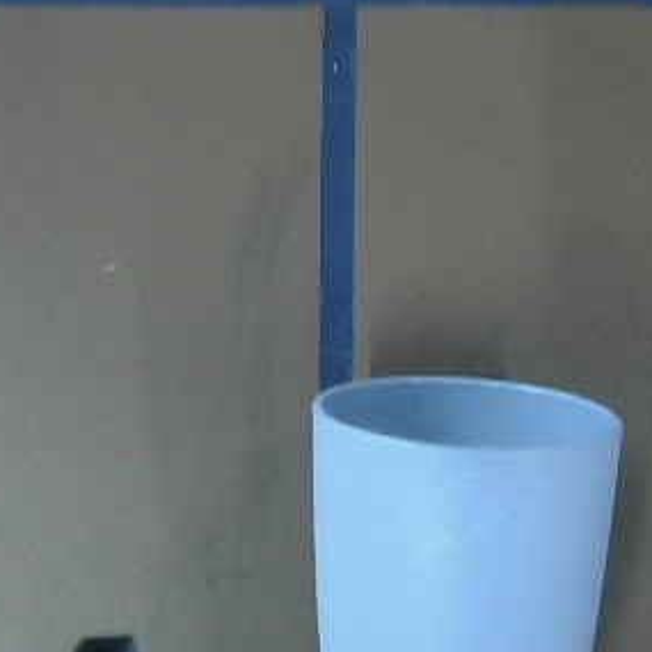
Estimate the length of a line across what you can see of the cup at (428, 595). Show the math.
Physical span ≈ 6.9 cm
Edges: (316, 595), (600, 595)
Span in the image = 600 − 316 = 284 px
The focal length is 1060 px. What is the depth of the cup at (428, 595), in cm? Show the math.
Depth = focal length × physical span ÷ span in the image = 1060 × 6.9 ÷ 284 = 25.8 cm
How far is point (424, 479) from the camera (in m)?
0.24
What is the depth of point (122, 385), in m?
0.30
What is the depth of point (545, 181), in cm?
30.5
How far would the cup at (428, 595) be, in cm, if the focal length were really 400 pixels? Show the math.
Depth = focal length × physical span ÷ span in the image = 400 × 6.9 ÷ 284 = 9.7 cm
